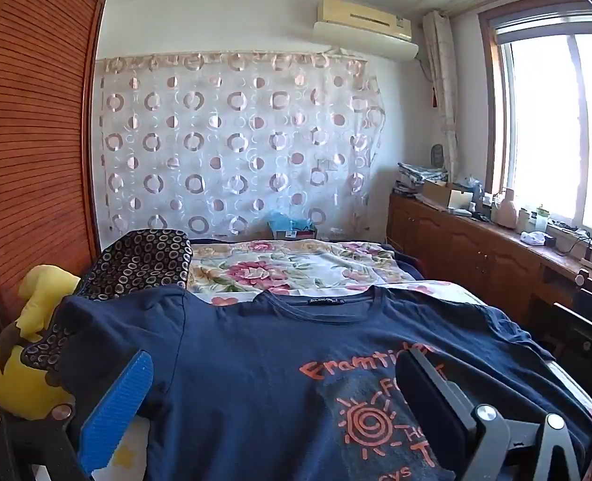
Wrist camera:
Could you work out the distance between the spot at column 124, row 390 and the spot at column 367, row 86? (in m) A rough figure will do. Answer in JSON.
=> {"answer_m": 2.5}
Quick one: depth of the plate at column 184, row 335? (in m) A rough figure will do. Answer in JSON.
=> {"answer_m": null}
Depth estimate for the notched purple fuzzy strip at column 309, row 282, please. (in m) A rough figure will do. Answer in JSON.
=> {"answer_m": null}
Do you have the navy T-shirt in sight? Answer in JSON.
=> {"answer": true}
Where in the image do you see a floral bedspread, and how far from the camera (in m)? Answer in JSON.
=> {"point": [294, 265], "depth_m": 1.3}
Please report the distance between the lens and the spot at column 356, row 402. (in m) A rough figure will do. Answer in JSON.
=> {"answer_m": 0.3}
